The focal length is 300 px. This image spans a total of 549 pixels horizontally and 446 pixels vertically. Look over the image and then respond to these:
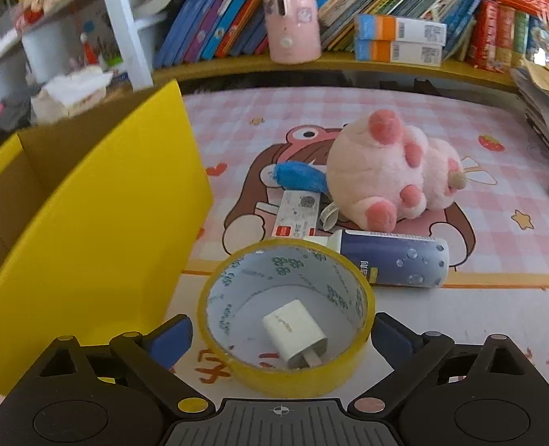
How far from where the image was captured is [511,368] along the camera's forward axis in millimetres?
60

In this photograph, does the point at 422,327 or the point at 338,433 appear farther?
the point at 422,327

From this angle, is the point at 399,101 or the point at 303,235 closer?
the point at 303,235

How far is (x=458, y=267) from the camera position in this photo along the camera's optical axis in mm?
188

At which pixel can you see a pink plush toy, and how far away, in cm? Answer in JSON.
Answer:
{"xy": [393, 167], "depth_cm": 18.1}

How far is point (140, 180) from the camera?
16.7 centimetres

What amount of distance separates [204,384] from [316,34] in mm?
486

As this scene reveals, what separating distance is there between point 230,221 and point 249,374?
145 millimetres

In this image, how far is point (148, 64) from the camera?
1.757ft

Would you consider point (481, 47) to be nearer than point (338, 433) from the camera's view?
No

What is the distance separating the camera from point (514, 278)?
171mm

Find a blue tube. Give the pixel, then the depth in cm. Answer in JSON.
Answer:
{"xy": [395, 262], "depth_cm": 16.8}

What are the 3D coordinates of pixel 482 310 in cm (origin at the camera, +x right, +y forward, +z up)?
(14.0, 16.1, -5.6)

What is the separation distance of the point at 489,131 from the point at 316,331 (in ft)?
1.21

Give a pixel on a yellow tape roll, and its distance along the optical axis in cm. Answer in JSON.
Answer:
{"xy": [241, 363], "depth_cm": 12.4}

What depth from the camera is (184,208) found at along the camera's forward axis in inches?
8.68

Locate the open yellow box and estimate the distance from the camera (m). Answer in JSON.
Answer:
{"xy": [92, 224], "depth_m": 0.129}

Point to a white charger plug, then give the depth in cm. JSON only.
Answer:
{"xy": [295, 335], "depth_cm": 14.6}

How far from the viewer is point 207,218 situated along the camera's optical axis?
0.26 m

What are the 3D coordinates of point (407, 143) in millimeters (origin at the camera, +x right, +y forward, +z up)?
(87, 179, 54)

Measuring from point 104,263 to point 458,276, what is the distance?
0.22 metres

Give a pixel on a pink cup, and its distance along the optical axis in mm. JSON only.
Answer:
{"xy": [291, 14], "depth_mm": 373}

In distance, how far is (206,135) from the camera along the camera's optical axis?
372 mm
